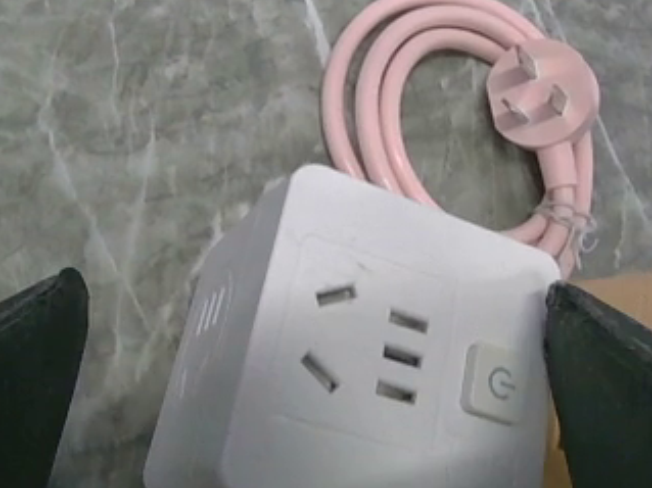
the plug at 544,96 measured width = 1.4 inches.
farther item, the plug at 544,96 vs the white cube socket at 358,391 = The plug.
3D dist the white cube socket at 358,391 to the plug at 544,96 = 6.3 inches.
